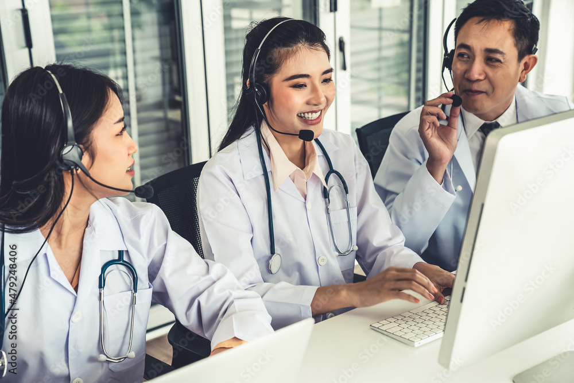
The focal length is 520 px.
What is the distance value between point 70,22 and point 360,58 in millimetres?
1736

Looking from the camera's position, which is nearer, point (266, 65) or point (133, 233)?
point (133, 233)

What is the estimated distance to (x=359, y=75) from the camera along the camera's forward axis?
10.6 ft

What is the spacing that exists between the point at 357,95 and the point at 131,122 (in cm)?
148

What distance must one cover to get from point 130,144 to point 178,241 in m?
0.25

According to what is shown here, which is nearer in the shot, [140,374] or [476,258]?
[476,258]

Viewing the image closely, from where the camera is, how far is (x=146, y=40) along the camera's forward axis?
2.35m

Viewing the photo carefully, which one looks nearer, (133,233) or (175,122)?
(133,233)

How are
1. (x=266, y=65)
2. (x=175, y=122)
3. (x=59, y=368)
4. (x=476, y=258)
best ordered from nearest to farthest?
(x=476, y=258) → (x=59, y=368) → (x=266, y=65) → (x=175, y=122)

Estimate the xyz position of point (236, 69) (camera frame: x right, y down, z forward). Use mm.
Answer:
(-254, -618, 2617)

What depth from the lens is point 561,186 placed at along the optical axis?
0.72 m

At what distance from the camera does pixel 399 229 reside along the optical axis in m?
1.59

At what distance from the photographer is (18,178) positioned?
104cm

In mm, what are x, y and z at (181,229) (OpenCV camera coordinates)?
(-279, 102, 1372)

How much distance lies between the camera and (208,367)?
583 mm

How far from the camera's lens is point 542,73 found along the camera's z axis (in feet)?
14.0

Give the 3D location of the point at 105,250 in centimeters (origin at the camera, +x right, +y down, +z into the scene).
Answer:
(-40, 13, 115)

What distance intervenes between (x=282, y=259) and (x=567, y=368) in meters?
0.76

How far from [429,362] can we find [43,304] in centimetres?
78

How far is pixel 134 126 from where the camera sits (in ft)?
7.88

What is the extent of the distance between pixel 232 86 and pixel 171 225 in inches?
55.6

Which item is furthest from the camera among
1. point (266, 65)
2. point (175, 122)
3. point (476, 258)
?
point (175, 122)

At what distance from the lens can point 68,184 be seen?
110 cm
